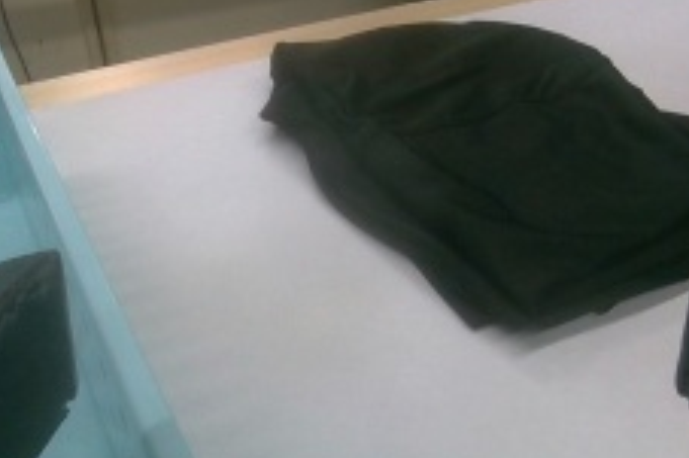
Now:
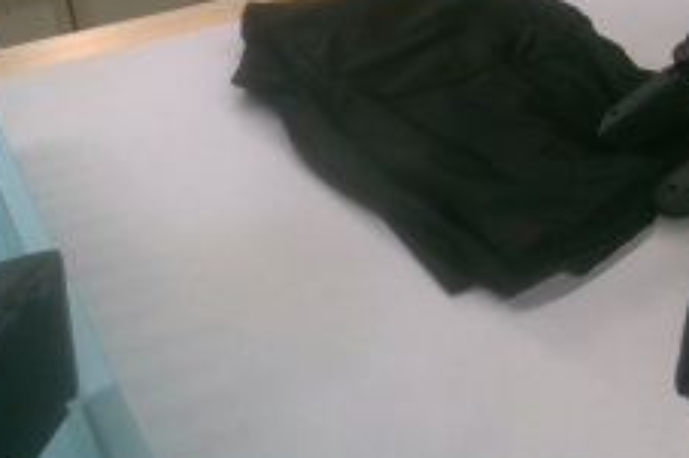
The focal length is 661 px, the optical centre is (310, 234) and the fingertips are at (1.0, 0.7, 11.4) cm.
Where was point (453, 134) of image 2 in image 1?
[472, 172]
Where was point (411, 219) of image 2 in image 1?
[428, 256]
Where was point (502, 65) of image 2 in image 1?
[522, 104]
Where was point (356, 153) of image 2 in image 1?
[378, 189]
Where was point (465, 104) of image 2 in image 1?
[485, 142]
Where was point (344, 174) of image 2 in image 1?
[364, 210]
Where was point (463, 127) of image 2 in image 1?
[482, 165]
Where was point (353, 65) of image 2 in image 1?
[377, 102]
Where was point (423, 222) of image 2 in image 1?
[439, 259]
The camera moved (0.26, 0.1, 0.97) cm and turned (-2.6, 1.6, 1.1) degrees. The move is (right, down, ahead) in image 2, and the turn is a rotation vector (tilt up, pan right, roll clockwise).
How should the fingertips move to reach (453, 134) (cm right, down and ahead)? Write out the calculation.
Match in image 1: (472, 172)
Lens distortion: small
With the camera's turn undone = (472, 172) rotated by (2.6, -1.6, -1.1) degrees = (452, 139)
Disparity in y = 139 - 134 = 5 px, too small to triangulate
Depth: about 28.8 cm
Right of the camera = (x - centre x) * depth / focal length = (453 - 310) * 28.8 / 661 = 6.2 cm
Down from the camera = (y - centre y) * depth / focal length = (134 - 234) * 28.8 / 661 = -4.4 cm
Offset = (right, down, depth) - fingertips = (6.2, -4.4, 28.8) - (1.0, 0.7, 11.4) = (5.2, -5.1, 17.4) cm
Between the fingers? no
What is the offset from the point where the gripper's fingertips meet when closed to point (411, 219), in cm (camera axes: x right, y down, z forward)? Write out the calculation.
Match in image 1: (428, 256)
Lens distortion: small
With the camera's turn undone = (428, 256) rotated by (2.6, -1.6, -1.1) degrees = (409, 224)
Disparity in y = 224 - 219 = 5 px, too small to triangulate
Depth: about 25.5 cm
Right of the camera = (x - centre x) * depth / focal length = (411 - 310) * 25.5 / 661 = 3.9 cm
Down from the camera = (y - centre y) * depth / focal length = (219 - 234) * 25.5 / 661 = -0.6 cm
Offset = (right, down, depth) - fingertips = (3.9, -0.6, 25.5) - (1.0, 0.7, 11.4) = (2.9, -1.3, 14.1) cm
Between the fingers? no
